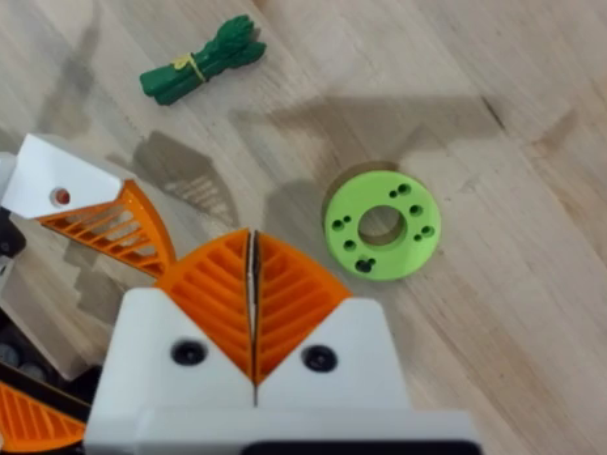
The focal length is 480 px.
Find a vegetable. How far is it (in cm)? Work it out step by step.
Pixel: (203, 59)
Opposite edges: (143, 90), (258, 32)
Span in pixels = √((258 - 143)² + (90 - 32)²) = 129 px
Real span ≈ 10.0 cm
Depth = focal length × real span / span in pixels = 480 × 10.0 / 129 = 37.2 cm
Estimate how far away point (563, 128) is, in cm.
35.9
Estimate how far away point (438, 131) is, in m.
0.371
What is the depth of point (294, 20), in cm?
36.6
